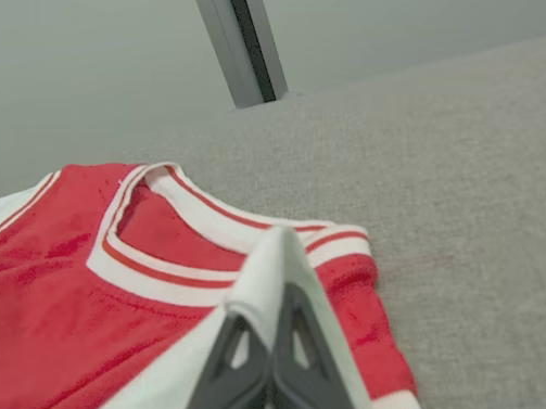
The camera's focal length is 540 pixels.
Relative to the camera, the point at (166, 329) sits at a depth of 18.7 cm.
Out of the point at (268, 17) and the point at (459, 330), closest to the camera is the point at (459, 330).
Relative to the camera, the point at (472, 289) sits at a depth of 17.2 cm.
Out of the point at (507, 282) and the point at (326, 200), the one further from the camera is the point at (326, 200).
A string stretched from the point at (459, 330) to the point at (358, 320) would measure 3.1 cm.
The point at (166, 329) lies at a distance from the point at (268, 17) of about 52.3 cm.
In the real scene, the point at (507, 282) and the point at (472, 289) are separated by 1.1 cm, point to point.
The point at (358, 320) lies at roughly 16.3 cm from the camera.
